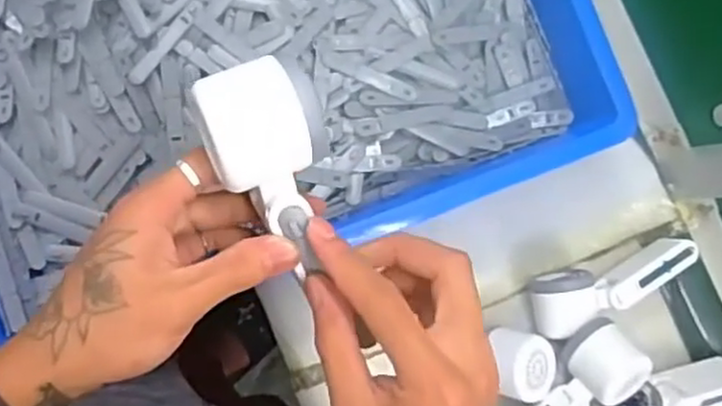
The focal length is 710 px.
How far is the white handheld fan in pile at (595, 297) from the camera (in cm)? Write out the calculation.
Endpoints: (530, 311), (699, 257)
True size ≈ 17.1 cm
Size in pixels = √((699 − 530)² + (311 − 257)²) = 177 px
Depth = focal length × true size ÷ size in pixels = 710 × 17.1 ÷ 177 = 68.6 cm
